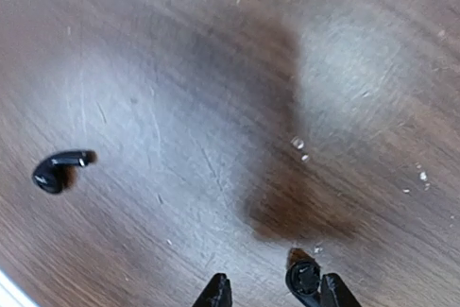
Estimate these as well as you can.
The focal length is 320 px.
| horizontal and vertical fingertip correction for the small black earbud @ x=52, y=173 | left: 0.10 m, then up: 0.02 m |
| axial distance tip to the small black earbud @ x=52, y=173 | 0.03 m |
